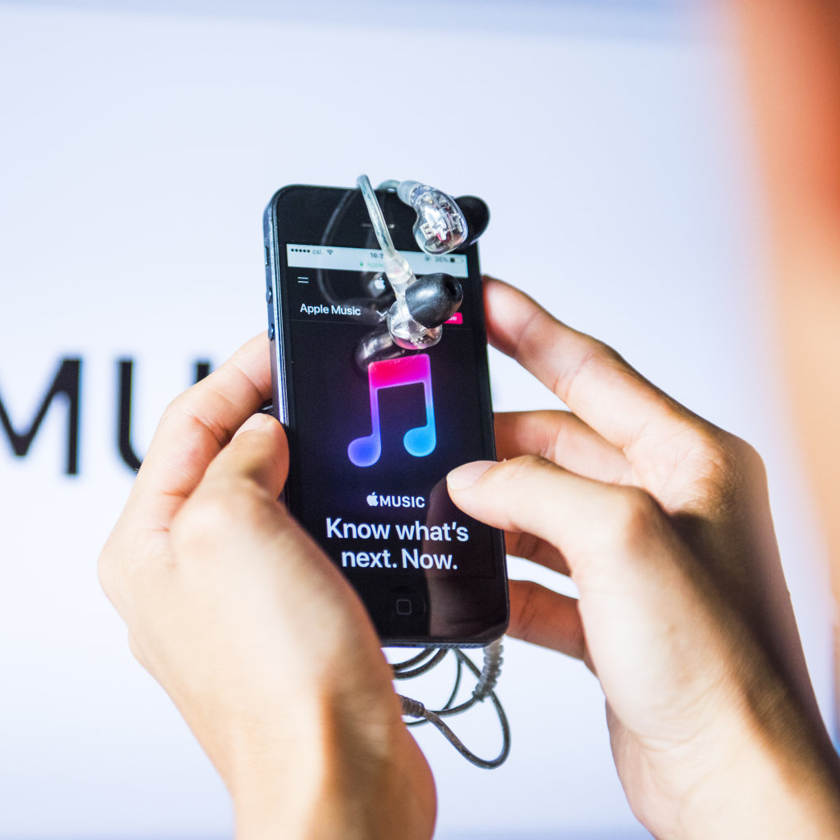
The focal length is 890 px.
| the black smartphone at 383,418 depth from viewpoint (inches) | 9.4 |
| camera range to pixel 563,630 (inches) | 10.5 |
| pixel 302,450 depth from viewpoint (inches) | 9.1 |
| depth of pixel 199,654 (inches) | 7.4 |
